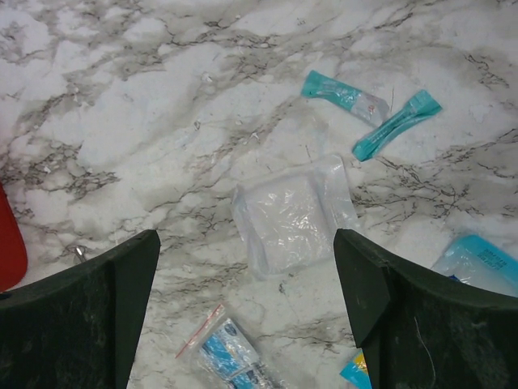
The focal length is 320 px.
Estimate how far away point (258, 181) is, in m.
0.299
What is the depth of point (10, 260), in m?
0.355
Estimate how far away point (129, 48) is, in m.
0.310
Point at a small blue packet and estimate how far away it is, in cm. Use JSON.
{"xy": [422, 107], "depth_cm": 26.0}
